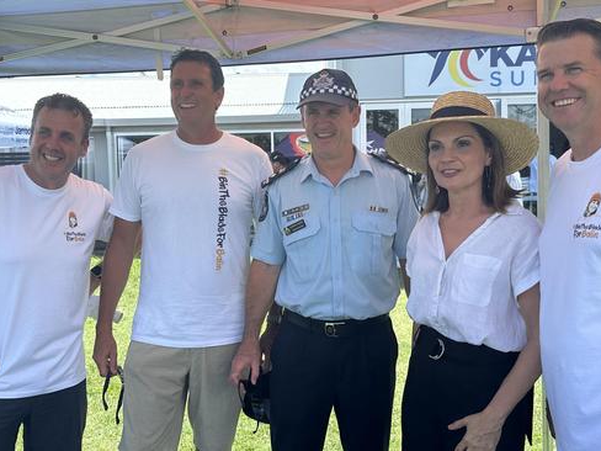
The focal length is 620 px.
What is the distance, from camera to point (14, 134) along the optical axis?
9.76 meters

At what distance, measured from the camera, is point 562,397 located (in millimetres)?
1794

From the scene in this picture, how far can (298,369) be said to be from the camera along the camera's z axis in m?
2.42

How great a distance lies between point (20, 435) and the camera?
3999 mm

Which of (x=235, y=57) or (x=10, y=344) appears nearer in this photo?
(x=10, y=344)

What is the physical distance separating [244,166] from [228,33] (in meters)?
1.30

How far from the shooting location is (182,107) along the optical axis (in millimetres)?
2637

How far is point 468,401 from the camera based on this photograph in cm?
197

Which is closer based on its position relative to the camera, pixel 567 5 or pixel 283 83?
pixel 567 5

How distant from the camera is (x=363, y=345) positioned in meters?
2.42

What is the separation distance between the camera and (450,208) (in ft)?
7.06

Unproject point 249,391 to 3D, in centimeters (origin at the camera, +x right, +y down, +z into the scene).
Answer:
(-22, 70, 262)

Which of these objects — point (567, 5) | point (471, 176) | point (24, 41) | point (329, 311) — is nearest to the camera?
point (471, 176)

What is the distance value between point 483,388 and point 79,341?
1.56m

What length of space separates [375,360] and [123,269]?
3.77 feet

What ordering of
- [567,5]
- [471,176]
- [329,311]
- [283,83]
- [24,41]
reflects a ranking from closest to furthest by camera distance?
[471,176] < [329,311] < [567,5] < [24,41] < [283,83]

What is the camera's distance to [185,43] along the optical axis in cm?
379

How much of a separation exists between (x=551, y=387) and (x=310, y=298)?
95cm

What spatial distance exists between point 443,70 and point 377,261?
26.1ft

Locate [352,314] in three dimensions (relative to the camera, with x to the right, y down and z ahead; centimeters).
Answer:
(21, 35, 242)

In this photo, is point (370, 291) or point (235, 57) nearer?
point (370, 291)

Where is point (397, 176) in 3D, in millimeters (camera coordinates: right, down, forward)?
(413, -207, 2629)

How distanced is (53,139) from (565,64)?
1.88m
